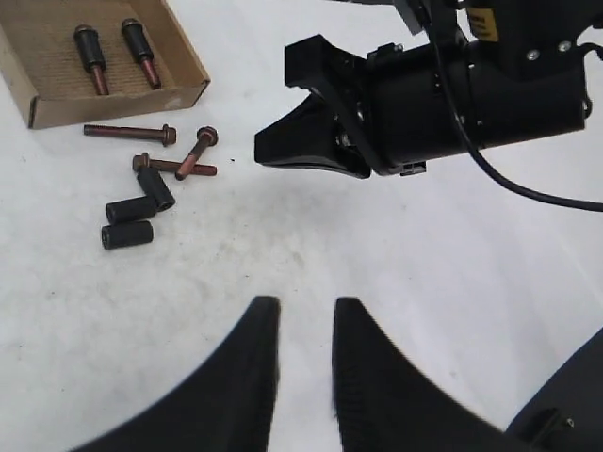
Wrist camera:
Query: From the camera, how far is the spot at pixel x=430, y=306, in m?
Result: I'd say 0.501 m.
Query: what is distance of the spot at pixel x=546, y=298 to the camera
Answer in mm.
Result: About 622 mm.
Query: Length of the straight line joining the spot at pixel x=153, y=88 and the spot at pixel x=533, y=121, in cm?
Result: I'd say 33.4 cm.
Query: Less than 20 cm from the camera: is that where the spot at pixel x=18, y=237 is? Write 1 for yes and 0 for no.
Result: 0
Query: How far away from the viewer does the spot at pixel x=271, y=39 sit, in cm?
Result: Depth: 57.8 cm.
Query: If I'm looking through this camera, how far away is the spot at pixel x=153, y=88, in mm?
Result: 438 mm, roughly.
